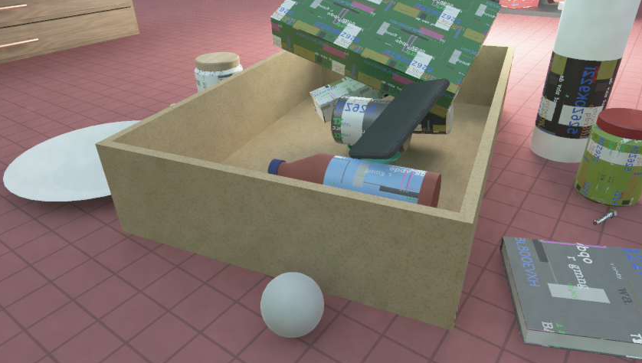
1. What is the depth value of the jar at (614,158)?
20.7 inches
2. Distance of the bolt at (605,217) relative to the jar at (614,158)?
2.8 inches
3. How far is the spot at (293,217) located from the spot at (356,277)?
3.3 inches
